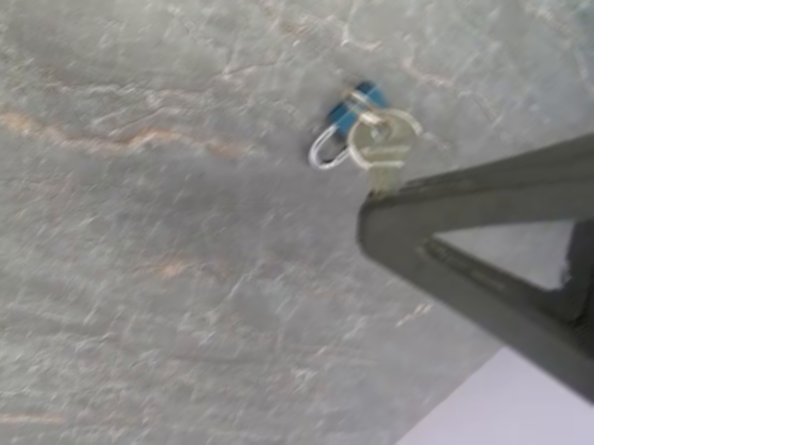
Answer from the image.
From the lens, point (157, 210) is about 39.1 cm away.
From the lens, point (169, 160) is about 37.1 cm away.
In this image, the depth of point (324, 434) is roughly 67.6 cm.
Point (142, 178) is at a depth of 36.9 cm.
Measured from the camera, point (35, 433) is 47.7 cm away.
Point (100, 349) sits 44.9 cm from the camera.
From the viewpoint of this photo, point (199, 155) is 37.9 cm away.
